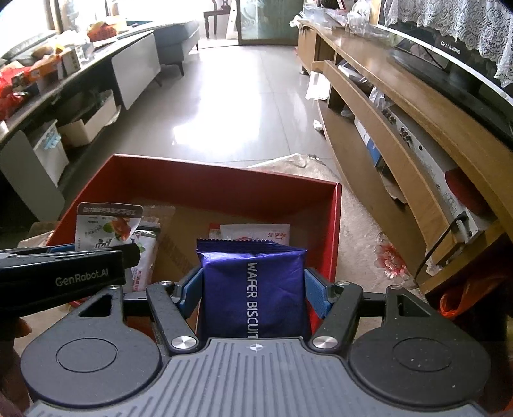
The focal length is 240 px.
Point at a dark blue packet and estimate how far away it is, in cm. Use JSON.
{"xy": [253, 281], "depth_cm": 12.3}
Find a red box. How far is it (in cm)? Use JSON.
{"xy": [205, 193], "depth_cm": 26.0}
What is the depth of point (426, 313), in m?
0.062
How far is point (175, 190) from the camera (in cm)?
26.7
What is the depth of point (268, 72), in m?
1.361
